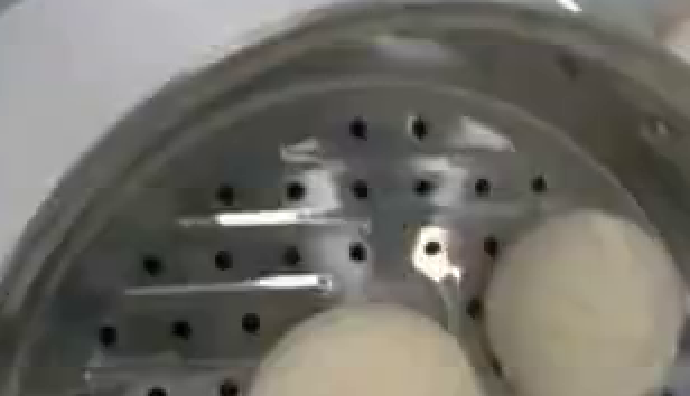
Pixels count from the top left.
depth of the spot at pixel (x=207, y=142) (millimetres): 258
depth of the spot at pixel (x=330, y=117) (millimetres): 271
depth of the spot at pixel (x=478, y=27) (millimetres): 219
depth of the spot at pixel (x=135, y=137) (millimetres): 187
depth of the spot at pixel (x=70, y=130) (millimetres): 388
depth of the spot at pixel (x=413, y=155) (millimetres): 279
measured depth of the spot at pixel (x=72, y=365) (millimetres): 235
